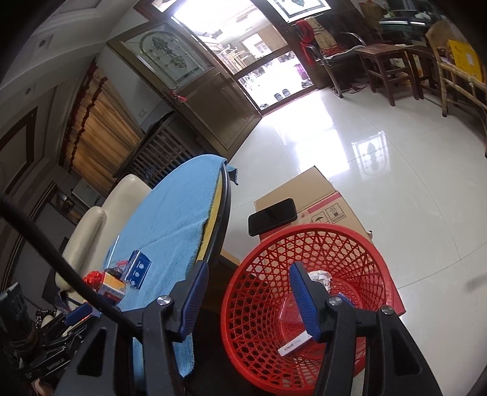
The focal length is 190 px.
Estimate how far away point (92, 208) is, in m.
0.822
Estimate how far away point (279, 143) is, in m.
1.657
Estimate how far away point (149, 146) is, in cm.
204.2
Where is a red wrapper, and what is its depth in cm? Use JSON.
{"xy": [92, 277], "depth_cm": 35.0}
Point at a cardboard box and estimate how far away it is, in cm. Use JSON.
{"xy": [322, 195], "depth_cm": 45.6}
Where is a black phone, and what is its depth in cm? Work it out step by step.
Position in the image: (272, 215)
Edge pixels: (248, 228), (295, 207)
Span in pixels = sqrt((295 - 248)**2 + (228 - 207)**2) = 51 px
Physical span ~ 14.4 cm
Depth = focal length * physical span / span in pixels = 190 * 14.4 / 51 = 53.6 cm
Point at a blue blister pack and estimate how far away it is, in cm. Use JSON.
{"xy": [138, 269], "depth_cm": 38.1}
